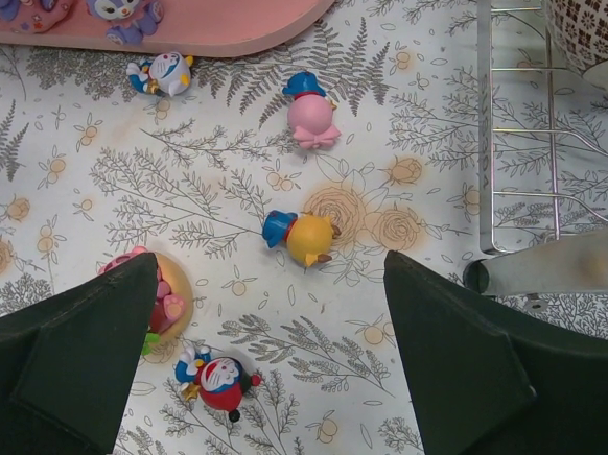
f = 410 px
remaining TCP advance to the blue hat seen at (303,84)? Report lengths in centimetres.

15.7

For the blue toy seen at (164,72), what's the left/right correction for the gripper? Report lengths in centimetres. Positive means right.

-7.6

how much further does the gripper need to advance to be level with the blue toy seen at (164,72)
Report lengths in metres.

0.175

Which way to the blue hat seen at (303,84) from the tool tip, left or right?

right

